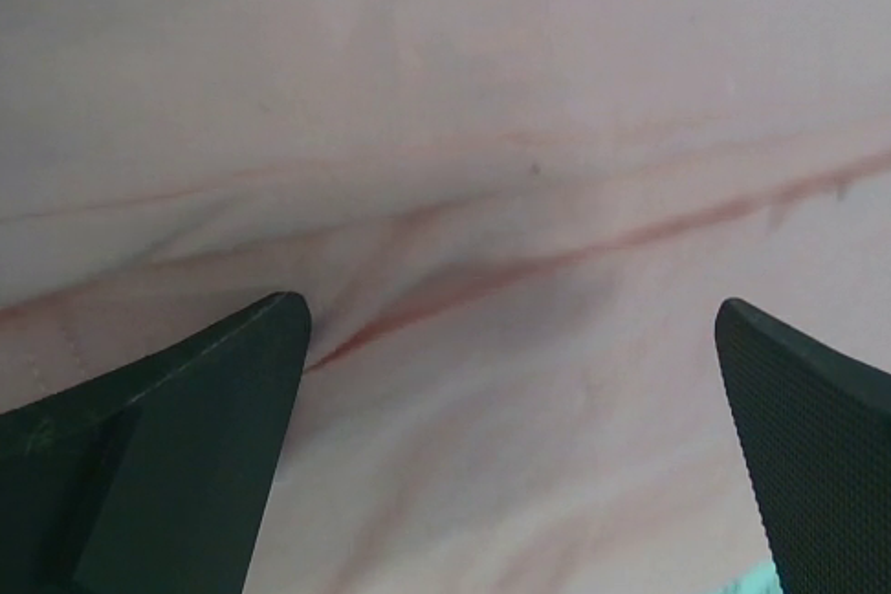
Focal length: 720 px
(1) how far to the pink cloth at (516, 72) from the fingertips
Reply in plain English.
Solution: Straight-line range from the fingertips to the pink cloth: 5.4 cm.
